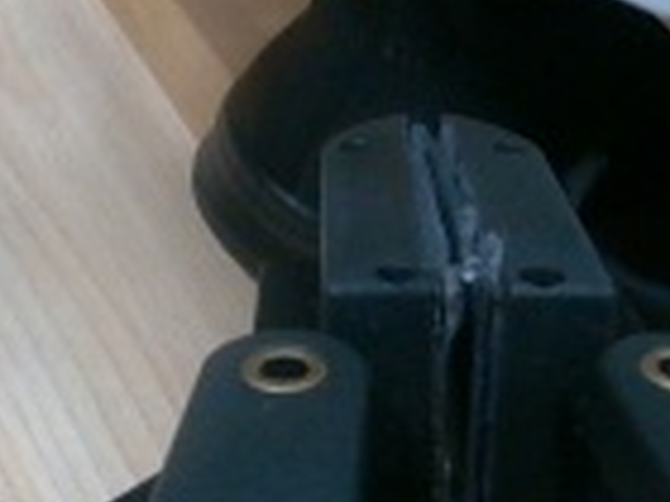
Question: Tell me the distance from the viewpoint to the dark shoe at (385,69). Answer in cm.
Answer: 23.9 cm

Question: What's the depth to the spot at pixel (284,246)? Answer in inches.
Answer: 11.1 in

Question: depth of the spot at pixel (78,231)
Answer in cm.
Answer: 32.2 cm

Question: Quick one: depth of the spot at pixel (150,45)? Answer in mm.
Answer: 352 mm

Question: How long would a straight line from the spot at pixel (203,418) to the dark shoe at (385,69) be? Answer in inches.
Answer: 7.0 in

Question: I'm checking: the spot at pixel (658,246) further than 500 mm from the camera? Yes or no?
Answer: No

